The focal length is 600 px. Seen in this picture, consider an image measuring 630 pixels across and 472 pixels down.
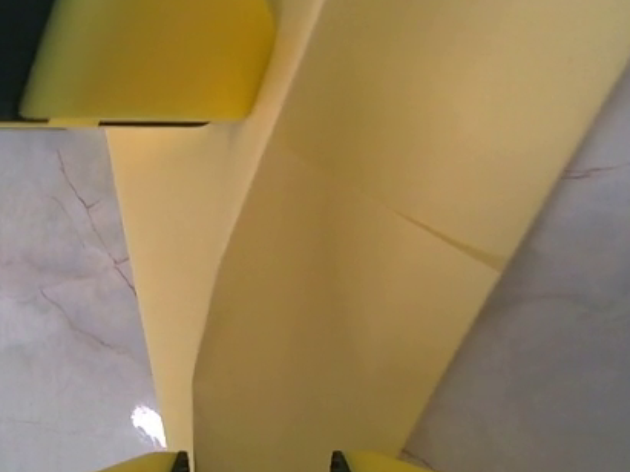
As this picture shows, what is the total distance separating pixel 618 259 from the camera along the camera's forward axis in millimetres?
91

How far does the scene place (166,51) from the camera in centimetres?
6.9

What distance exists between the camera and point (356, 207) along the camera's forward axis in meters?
0.10

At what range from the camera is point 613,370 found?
0.09 metres

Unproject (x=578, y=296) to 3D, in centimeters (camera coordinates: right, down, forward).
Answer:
(3.8, 0.9, 9.2)

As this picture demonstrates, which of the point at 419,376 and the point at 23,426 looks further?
the point at 23,426

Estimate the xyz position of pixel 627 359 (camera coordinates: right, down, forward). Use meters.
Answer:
(0.044, 0.018, 0.089)

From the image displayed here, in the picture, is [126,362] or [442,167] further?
[126,362]

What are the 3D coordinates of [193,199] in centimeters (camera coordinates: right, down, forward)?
(-2.3, -0.7, 11.4)

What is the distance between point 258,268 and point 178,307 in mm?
19

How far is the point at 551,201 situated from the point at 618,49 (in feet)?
0.08

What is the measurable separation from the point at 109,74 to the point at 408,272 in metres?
0.06

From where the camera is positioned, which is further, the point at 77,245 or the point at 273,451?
the point at 77,245

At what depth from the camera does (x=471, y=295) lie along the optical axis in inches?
3.81

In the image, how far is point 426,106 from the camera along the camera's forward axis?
9.8 centimetres

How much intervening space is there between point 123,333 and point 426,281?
6.2 cm

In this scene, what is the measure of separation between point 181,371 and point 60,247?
0.04 meters

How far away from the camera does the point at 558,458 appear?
0.298 ft

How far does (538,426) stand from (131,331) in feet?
0.25

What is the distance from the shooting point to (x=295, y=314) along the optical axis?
0.10 meters

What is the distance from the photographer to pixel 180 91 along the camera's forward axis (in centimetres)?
7.4
